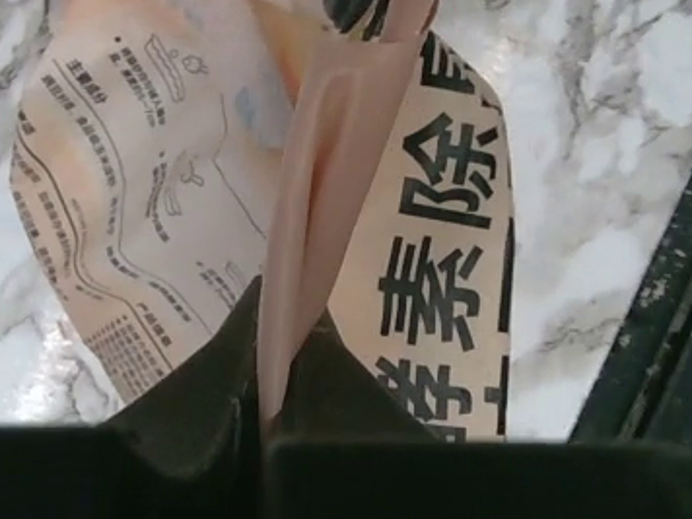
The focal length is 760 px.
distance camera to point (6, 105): 12.4 inches
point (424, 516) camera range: 1.3 inches
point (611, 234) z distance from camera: 14.5 inches
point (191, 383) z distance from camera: 3.7 inches
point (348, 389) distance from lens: 3.7 inches
